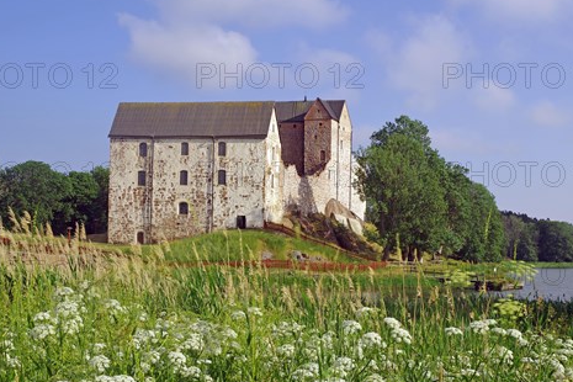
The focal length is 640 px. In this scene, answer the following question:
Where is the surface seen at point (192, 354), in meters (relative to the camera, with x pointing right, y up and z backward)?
(-0.72, -1.27, -5.00)

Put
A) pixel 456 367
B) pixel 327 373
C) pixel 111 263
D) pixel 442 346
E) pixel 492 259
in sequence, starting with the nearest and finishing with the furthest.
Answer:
pixel 327 373
pixel 456 367
pixel 442 346
pixel 111 263
pixel 492 259

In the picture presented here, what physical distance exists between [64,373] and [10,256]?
670 centimetres

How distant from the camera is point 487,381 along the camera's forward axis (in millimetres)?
4936

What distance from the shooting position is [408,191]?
46462mm

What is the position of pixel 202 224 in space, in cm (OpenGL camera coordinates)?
(-666, -271, -5163)

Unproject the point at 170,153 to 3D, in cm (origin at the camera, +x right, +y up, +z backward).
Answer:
(-945, 307, -5329)

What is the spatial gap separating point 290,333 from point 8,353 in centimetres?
242

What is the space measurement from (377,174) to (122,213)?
21.1 m

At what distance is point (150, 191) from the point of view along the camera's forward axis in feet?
173

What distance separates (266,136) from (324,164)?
393 inches

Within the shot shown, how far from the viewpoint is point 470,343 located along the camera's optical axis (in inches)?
263

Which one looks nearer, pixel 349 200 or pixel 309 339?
pixel 309 339

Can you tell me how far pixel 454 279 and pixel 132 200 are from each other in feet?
157

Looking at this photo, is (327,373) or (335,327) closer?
(327,373)

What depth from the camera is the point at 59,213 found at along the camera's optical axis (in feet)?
229

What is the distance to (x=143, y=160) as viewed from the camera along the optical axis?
5363 cm

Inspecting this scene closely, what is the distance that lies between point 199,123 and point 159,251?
45477 mm

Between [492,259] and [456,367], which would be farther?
[492,259]

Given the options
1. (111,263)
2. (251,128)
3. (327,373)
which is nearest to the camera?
(327,373)

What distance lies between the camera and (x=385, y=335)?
589 cm

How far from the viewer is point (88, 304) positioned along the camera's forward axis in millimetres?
6881

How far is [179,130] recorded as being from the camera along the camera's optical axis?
2114 inches
